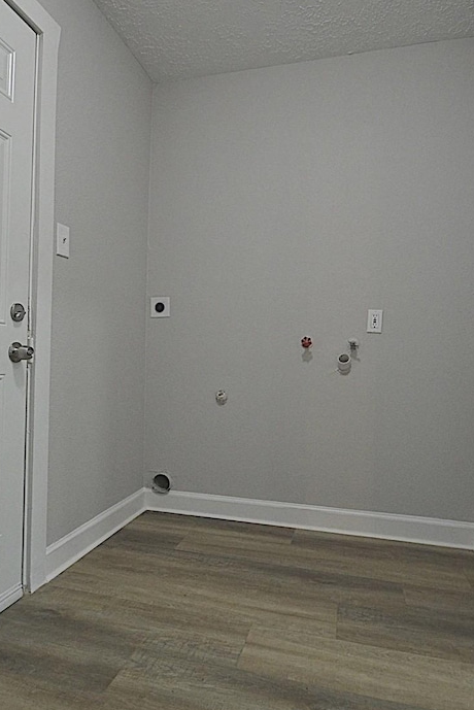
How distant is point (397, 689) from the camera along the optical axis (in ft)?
5.09

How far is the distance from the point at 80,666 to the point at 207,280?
196 centimetres

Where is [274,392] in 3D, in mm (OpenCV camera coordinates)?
(193, 191, 2954)

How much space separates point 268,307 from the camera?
9.72 feet

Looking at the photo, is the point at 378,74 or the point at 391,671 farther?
the point at 378,74

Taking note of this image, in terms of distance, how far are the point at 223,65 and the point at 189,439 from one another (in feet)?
6.65

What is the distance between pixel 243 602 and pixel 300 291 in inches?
60.5

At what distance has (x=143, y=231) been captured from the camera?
3037mm

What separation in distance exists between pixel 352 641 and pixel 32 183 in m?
1.88

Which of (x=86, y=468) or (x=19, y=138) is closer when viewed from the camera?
(x=19, y=138)

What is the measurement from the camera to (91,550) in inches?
96.4

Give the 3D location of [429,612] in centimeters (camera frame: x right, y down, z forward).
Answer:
(66, 89, 202)

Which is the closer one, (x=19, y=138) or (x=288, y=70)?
(x=19, y=138)

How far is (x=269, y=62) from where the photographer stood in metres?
2.89

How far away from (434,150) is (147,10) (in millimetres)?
1509

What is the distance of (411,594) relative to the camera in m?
2.16

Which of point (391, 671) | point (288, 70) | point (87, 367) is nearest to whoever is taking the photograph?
point (391, 671)

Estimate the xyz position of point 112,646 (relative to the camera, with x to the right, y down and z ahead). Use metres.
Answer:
(-0.37, 0.86, 1.68)

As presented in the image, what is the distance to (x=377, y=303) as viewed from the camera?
2820 millimetres

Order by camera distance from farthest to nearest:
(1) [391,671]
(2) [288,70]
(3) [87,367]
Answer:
1. (2) [288,70]
2. (3) [87,367]
3. (1) [391,671]

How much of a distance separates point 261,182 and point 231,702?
235 centimetres

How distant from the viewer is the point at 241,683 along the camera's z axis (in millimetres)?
1539

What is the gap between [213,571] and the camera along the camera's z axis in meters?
2.28
